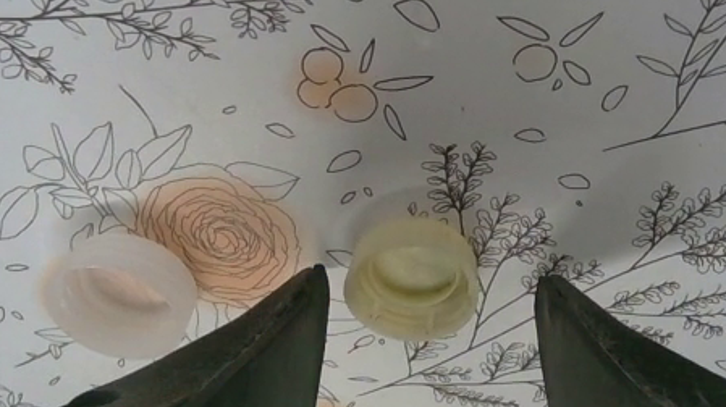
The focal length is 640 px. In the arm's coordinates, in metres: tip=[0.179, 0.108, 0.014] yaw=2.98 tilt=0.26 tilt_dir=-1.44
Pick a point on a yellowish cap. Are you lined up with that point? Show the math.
Yellowish cap: at (411, 276)
Going straight down, the gripper lands at: (432, 273)
Gap right in the picture ≈ -0.005 m
Gap up in the picture ≈ -0.003 m
Picture right, in the arm's axes = (cos(yaw), sin(yaw)) = (cos(2.98), sin(2.98)) = (-0.987, 0.161)
Picture up, in the arm's axes = (-sin(yaw), cos(yaw)) = (-0.161, -0.987)
Move = gap right × picture right + gap up × picture up = -0.005 × (-0.987, 0.161) + (-0.003) × (-0.161, -0.987) = (0.005, 0.002) m
Goal = tip + move = (0.179, 0.108) + (0.005, 0.002) = (0.184, 0.110) m
Distance to move = √(0.005² + 0.002²) = 0.005 m
Lined up (within 0.02 m)? 0.005 < 0.02, so yes
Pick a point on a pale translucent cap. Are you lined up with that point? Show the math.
Pale translucent cap: at (120, 291)
Going straight down, the gripper lands at: (432, 273)
Gap right in the picture ≈ -0.074 m
Gap up in the picture ≈ -0.004 m
Picture right, in the arm's axes = (cos(yaw), sin(yaw)) = (cos(2.98), sin(2.98)) = (-0.987, 0.161)
Picture up, in the arm's axes = (-sin(yaw), cos(yaw)) = (-0.161, -0.987)
Move = gap right × picture right + gap up × picture up = -0.074 × (-0.987, 0.161) + (-0.004) × (-0.161, -0.987) = (0.074, -0.008) m
Goal = tip + move = (0.179, 0.108) + (0.074, -0.008) = (0.253, 0.100) m
Distance to move = √(0.074² + (-0.008)²) = 0.074 m
Lined up (within 0.02 m)? 0.074 ≥ 0.02, so no
